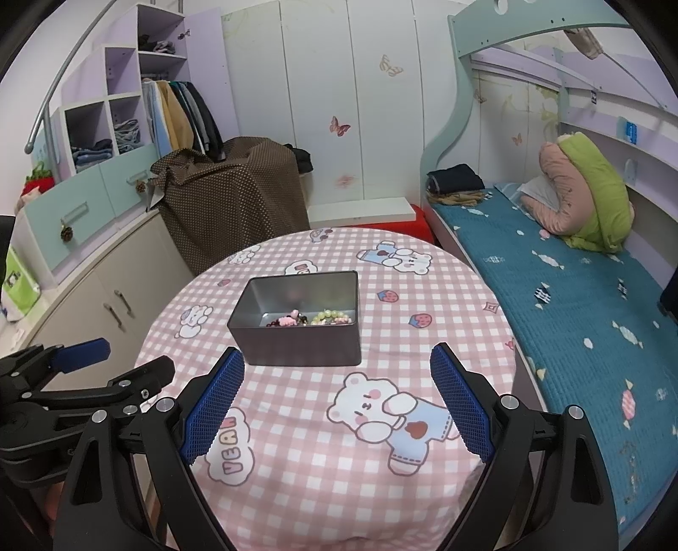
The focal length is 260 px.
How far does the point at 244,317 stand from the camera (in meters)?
0.312

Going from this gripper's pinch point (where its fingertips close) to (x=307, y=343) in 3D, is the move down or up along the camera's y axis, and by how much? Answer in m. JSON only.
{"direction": "down", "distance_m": 0.029}

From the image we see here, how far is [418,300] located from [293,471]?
0.276 metres

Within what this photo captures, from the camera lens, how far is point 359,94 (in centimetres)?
125.7

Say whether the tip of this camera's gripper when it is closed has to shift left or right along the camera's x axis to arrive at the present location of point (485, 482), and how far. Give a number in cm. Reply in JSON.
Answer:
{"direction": "right", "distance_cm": 3.5}

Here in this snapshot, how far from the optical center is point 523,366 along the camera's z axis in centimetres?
55.1

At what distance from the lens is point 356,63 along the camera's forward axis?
44.69 inches

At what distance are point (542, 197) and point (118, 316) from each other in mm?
2007

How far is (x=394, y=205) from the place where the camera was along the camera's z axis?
152.3cm

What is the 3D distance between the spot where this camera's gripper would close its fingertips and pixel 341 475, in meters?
0.148

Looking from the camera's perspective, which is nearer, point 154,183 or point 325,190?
point 154,183

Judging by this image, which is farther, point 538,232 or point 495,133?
point 495,133

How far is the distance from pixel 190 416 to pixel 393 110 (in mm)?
1685

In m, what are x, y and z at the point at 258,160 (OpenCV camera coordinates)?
(-0.305, -0.479, 0.925)

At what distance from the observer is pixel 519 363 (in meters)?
0.578

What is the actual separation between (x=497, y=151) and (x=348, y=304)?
1726mm

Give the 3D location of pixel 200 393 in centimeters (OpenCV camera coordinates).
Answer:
(-4.6, 3.8, 7.5)

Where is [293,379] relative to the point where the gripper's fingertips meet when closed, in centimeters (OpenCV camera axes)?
(-5.0, 7.5, 15.5)

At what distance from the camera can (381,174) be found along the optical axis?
5.144ft

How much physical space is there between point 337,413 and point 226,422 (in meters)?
0.122

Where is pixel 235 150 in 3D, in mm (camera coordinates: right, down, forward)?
(-559, -735, 1261)

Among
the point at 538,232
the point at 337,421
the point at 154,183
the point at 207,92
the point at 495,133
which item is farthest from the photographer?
the point at 495,133

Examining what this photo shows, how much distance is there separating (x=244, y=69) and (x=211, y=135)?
19.16 inches

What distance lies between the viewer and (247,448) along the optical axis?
213 mm

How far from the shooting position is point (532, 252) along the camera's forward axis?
893 mm

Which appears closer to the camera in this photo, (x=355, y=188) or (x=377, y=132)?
(x=377, y=132)

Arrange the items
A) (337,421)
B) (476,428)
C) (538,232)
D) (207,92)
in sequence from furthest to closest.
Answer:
1. (207,92)
2. (538,232)
3. (337,421)
4. (476,428)
